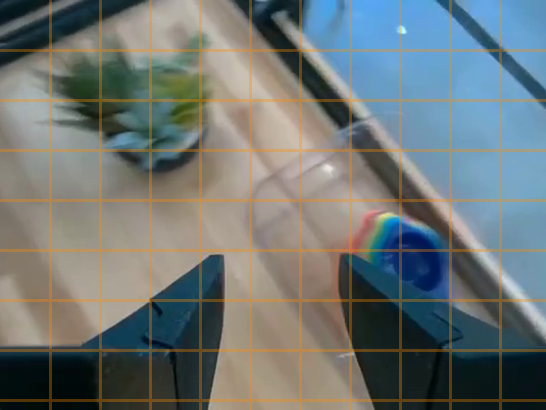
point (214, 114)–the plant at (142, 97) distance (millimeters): 126
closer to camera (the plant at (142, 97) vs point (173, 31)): plant at (142, 97)
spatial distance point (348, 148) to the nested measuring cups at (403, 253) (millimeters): 152
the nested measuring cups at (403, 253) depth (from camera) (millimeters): 305
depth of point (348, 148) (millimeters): 416
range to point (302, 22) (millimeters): 470
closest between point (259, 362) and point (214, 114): point (259, 362)
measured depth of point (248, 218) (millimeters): 377
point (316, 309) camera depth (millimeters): 357
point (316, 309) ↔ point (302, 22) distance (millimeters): 350
